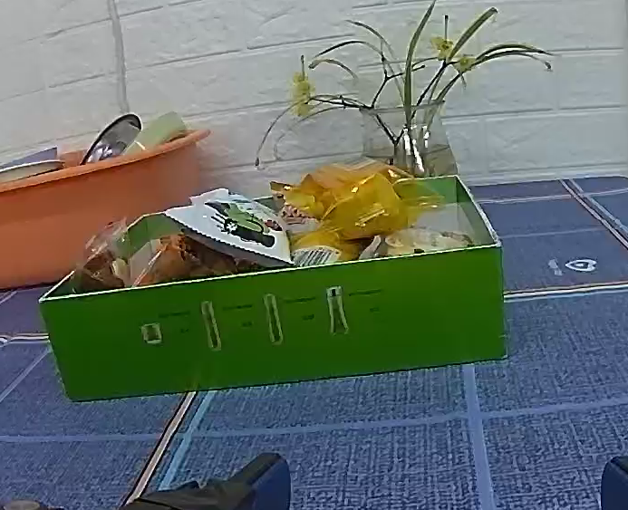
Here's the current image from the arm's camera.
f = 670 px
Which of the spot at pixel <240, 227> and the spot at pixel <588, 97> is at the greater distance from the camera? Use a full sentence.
Given the spot at pixel <240, 227> and the spot at pixel <588, 97>, the farther one from the lens is the spot at pixel <588, 97>.
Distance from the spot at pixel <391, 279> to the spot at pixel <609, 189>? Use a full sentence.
The 3D distance between the spot at pixel <609, 189> and the spot at pixel <391, 279> comes to 0.489 metres.
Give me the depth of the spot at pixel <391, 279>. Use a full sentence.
The z-distance from the camera to the spot at pixel <391, 279> is 0.367 metres.
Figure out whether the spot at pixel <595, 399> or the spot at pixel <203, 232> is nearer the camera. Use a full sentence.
For the spot at pixel <203, 232> versus the spot at pixel <595, 399>, closer to the camera is the spot at pixel <595, 399>.
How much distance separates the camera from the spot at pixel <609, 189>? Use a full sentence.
In camera coordinates, the spot at pixel <609, 189> has a depth of 0.740 metres.
